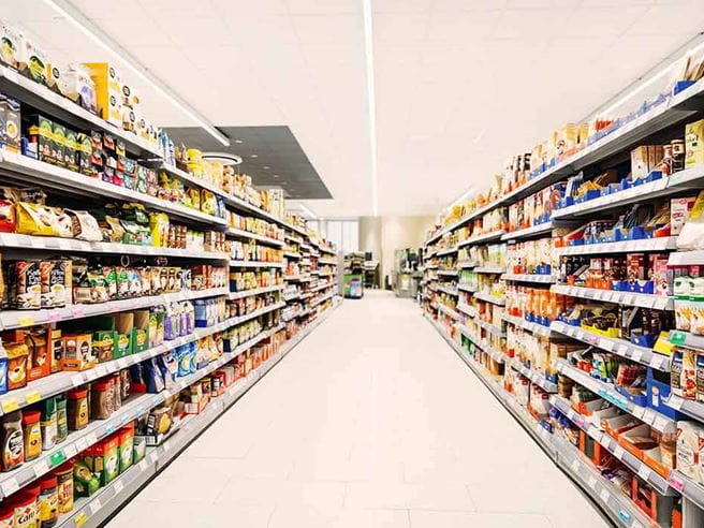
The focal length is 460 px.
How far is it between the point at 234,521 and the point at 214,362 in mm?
1846

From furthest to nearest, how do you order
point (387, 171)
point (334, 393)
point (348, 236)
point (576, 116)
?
point (348, 236) > point (387, 171) > point (576, 116) > point (334, 393)

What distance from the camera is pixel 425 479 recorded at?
2867 millimetres

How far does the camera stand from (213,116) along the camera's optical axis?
25.8 feet

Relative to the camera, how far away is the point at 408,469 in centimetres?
300

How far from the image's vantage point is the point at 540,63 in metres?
5.95

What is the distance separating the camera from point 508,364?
439 centimetres

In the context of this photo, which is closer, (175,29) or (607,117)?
(607,117)

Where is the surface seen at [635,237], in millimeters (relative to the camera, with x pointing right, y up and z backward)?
(1443, 134, -2349)

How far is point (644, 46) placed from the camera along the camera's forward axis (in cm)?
548

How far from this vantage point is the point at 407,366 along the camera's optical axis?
620 centimetres

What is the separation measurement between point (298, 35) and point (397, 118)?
10.8ft

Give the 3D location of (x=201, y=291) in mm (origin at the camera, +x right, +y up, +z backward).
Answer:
(-1274, -231, -3822)

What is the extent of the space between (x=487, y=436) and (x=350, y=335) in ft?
18.6

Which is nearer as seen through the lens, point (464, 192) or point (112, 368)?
point (112, 368)

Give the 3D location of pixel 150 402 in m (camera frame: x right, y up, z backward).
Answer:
(-1.27, -0.88, -2.85)

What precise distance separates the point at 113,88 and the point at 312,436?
2761mm

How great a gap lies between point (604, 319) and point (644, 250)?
0.63m

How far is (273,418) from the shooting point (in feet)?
13.1

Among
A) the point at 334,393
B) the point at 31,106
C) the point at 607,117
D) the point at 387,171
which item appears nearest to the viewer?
the point at 31,106

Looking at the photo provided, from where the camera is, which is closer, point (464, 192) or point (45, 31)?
point (45, 31)

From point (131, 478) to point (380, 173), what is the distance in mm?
11326

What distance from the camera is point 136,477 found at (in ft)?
8.59
